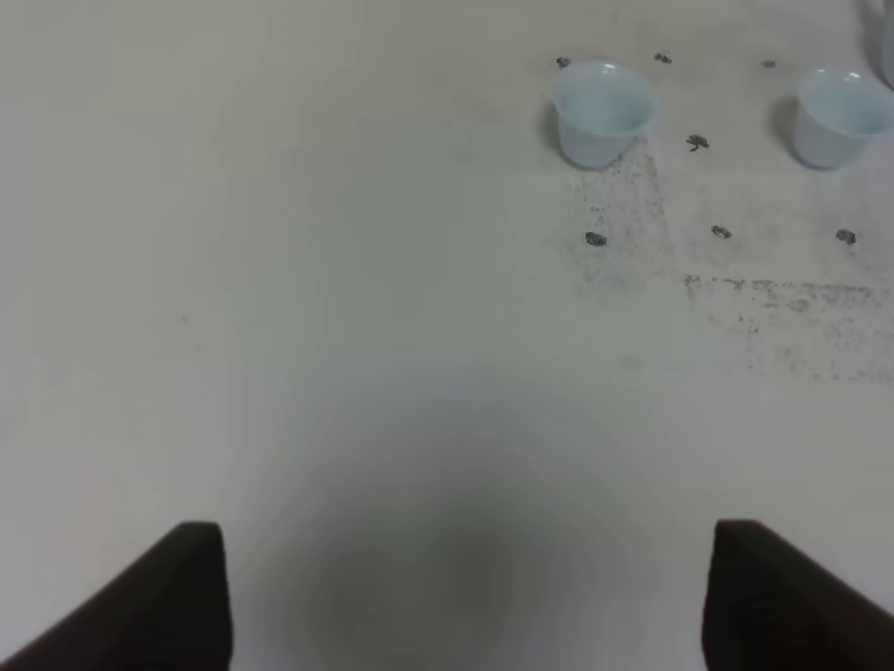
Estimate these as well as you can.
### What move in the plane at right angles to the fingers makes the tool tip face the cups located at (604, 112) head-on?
Right: 3.3 inches / up: 0.2 inches

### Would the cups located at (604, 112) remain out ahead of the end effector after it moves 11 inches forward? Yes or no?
Yes

